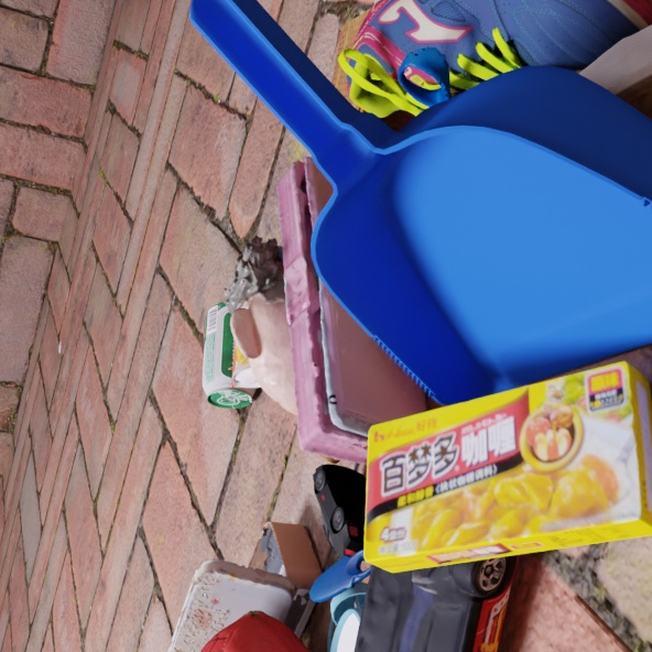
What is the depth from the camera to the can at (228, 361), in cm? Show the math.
Edge pixels: (208, 309), (246, 407)
Real span across the view ≈ 10.2 cm
Span in pixels = √((246 - 208)² + (407 - 309)²) = 105 px
Focal length ≈ 1010 px
Distance from the camera = focal length × real span / span in pixels = 1010 × 10.2 / 105 = 98.1 cm
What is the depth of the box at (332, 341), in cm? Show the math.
Edge pixels: (312, 160), (339, 460)
Real span across the view ≈ 20.5 cm
Span in pixels = √((339 - 312)² + (460 - 160)²) = 301 px
Distance from the camera = focal length × real span / span in pixels = 1010 × 20.5 / 301 = 68.8 cm
